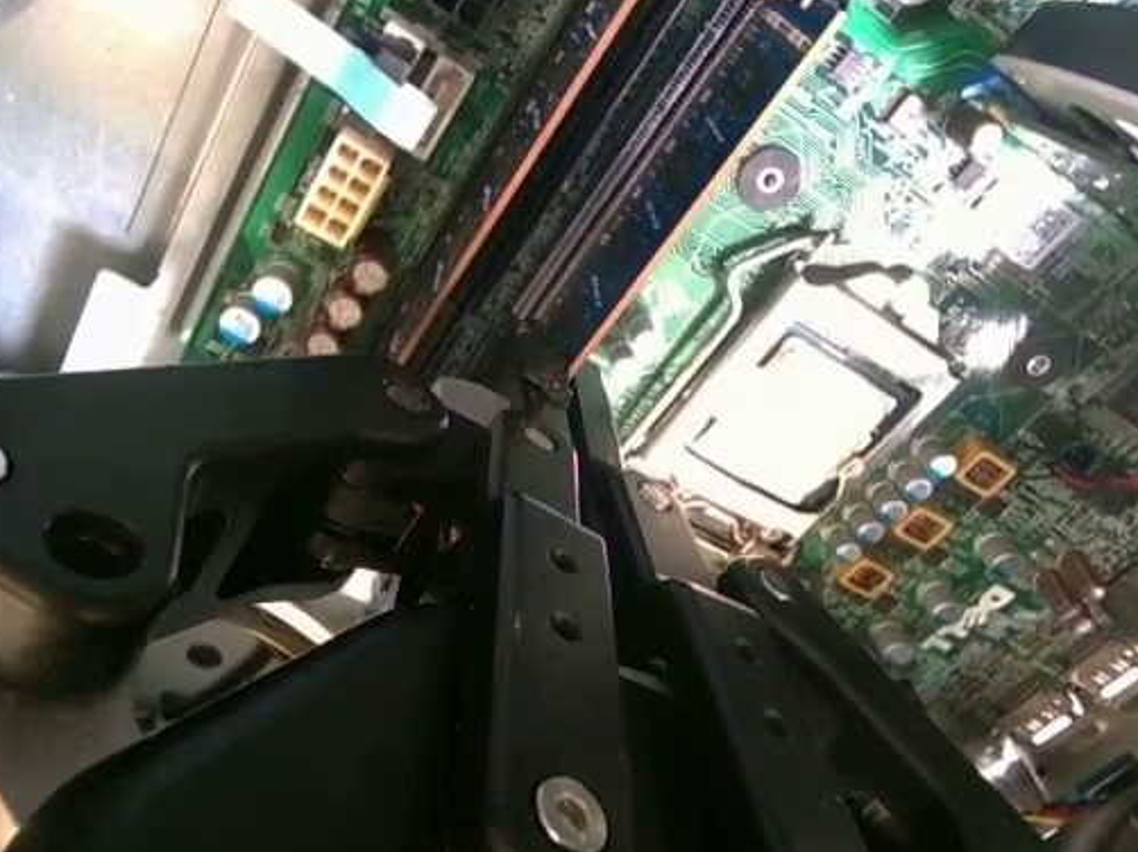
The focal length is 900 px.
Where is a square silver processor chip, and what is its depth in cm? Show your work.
Pixel: (819, 388)
Edge pixels: (704, 499), (885, 318)
Apparent span = sqrt((885 - 704)^2 + (499 - 318)^2) = 256 px
Real span: about 5.5 cm
Depth = focal length * real span / apparent span = 900 * 5.5 / 256 = 19.3 cm
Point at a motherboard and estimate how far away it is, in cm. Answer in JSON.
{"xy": [830, 162], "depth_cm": 16.5}
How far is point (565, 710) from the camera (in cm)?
7.3
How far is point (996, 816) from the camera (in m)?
0.088
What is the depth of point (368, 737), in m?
0.070
